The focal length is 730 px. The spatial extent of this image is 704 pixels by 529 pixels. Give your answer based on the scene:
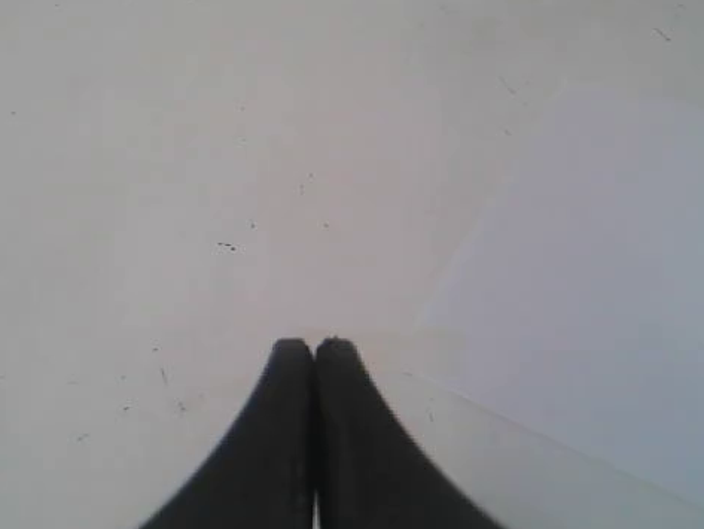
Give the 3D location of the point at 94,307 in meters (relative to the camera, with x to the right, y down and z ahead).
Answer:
(-0.106, 0.018, 0.299)

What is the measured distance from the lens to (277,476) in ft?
0.26

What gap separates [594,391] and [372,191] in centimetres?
13.1

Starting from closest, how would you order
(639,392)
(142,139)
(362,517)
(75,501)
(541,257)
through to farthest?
(362,517), (75,501), (639,392), (541,257), (142,139)

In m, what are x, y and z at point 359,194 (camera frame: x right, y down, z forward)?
(0.004, -0.033, 0.343)

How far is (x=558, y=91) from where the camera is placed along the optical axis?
397 mm

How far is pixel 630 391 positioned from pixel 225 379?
144 millimetres

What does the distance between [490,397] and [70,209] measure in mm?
208

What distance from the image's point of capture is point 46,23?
460 millimetres

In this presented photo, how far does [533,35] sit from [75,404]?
0.33m

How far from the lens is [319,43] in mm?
436

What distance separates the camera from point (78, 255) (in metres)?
0.32

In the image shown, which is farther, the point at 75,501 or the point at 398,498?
the point at 75,501

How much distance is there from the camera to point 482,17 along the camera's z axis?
1.487 ft

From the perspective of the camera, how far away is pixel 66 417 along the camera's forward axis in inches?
10.39

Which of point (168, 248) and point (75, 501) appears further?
point (168, 248)

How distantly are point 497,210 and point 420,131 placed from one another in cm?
6.6

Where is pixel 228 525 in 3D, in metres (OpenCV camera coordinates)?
(-0.012, 0.024, 0.070)

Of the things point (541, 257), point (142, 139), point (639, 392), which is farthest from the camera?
point (142, 139)

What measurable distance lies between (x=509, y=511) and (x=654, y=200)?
0.17m

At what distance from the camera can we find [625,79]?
0.40 meters

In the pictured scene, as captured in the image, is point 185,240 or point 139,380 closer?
point 139,380

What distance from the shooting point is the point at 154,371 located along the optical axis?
0.28 metres
